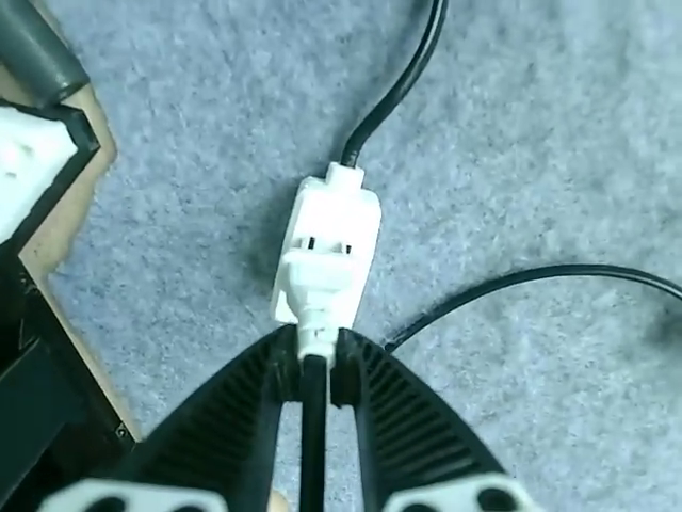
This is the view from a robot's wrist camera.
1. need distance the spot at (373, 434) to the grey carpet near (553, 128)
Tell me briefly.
Looks like 11.5 cm.
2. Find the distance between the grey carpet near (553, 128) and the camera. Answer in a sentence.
The camera is 15.4 cm from the grey carpet near (553, 128).
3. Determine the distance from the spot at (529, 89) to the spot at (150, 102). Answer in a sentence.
I get 11.8 cm.
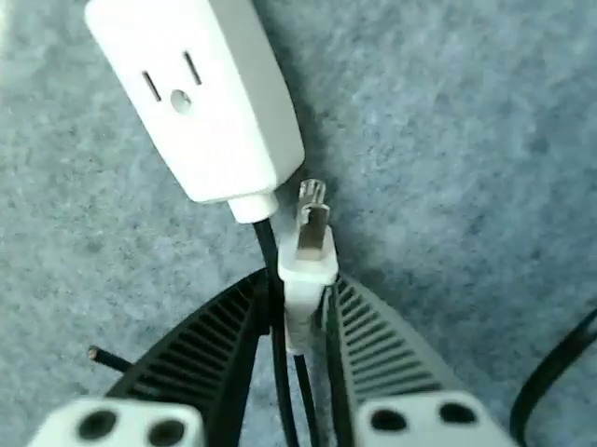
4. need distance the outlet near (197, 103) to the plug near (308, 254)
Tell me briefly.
Looks like 4.6 cm.
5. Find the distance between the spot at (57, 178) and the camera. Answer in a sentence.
The camera is 12.5 cm from the spot at (57, 178).
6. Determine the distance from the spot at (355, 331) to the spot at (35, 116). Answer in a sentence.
I get 10.5 cm.
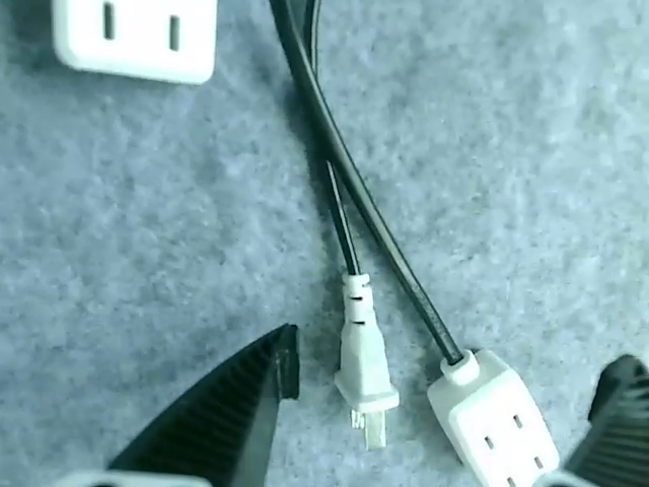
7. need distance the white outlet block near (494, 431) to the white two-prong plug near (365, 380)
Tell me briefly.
Looks like 4.7 cm.
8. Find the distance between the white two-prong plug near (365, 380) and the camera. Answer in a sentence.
The camera is 13.9 cm from the white two-prong plug near (365, 380).
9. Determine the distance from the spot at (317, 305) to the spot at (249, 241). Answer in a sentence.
I get 3.1 cm.
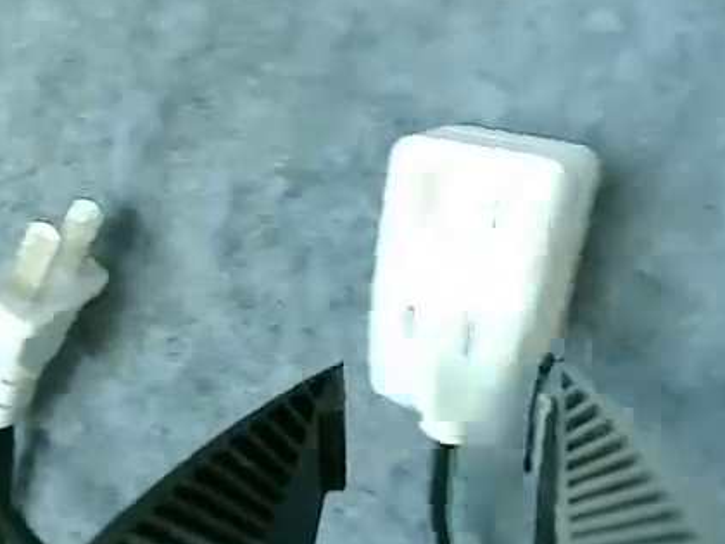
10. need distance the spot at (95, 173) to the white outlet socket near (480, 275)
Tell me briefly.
Looks like 7.8 cm.
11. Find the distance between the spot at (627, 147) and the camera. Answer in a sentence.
The camera is 13.9 cm from the spot at (627, 147).
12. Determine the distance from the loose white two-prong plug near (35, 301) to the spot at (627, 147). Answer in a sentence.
I get 11.1 cm.
